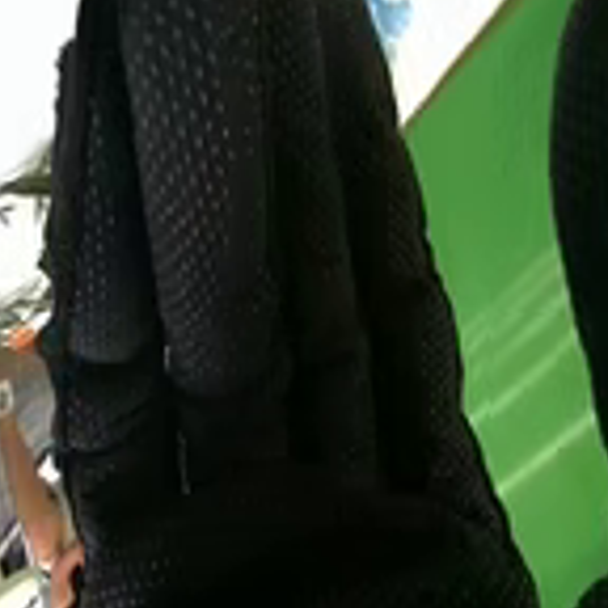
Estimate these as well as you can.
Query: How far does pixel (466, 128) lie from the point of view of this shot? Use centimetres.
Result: 126.8 centimetres
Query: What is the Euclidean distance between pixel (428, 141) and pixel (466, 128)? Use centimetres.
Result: 10.3 centimetres
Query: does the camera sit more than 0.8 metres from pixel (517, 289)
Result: yes
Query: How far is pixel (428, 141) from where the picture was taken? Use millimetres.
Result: 1322 millimetres
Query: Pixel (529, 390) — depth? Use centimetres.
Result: 125.8 centimetres
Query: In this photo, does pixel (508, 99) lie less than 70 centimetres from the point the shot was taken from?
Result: no
